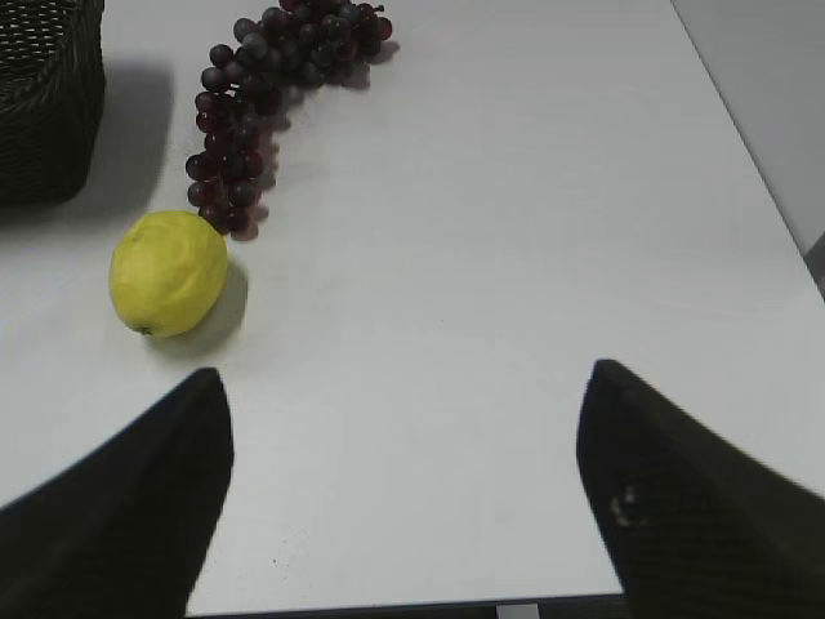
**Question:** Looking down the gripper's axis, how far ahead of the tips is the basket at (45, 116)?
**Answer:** 29.1 cm more.

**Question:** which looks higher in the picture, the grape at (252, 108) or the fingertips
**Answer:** In the picture, the grape at (252, 108) appears higher than the fingertips.

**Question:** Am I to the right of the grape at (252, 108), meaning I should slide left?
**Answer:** yes

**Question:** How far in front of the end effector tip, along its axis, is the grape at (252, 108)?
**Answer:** Approximately 39.1 cm.

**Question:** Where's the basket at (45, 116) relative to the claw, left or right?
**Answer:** Going by the photo, left.

